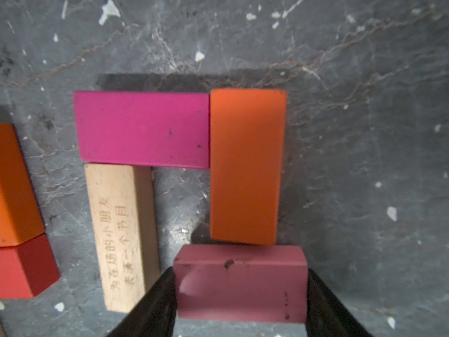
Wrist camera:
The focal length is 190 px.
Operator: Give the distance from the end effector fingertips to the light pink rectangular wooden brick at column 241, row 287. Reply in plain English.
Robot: Distance from the claw tips to the light pink rectangular wooden brick at column 241, row 287 is estimated at 1.2 centimetres.
